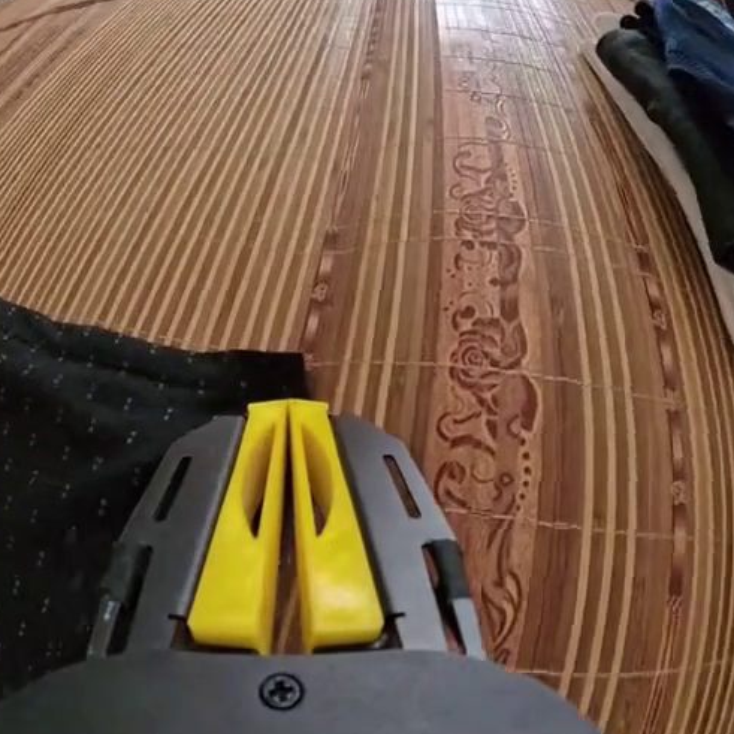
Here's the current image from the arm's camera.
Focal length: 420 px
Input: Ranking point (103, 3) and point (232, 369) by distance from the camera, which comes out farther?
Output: Point (103, 3).
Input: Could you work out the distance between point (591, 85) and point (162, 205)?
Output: 40.8 centimeters.
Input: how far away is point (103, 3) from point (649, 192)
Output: 89.6 centimeters.
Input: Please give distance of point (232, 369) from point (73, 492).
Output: 10.9 centimeters.
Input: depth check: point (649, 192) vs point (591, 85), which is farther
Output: Point (591, 85).
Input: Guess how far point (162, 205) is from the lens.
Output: 27.5 centimeters.
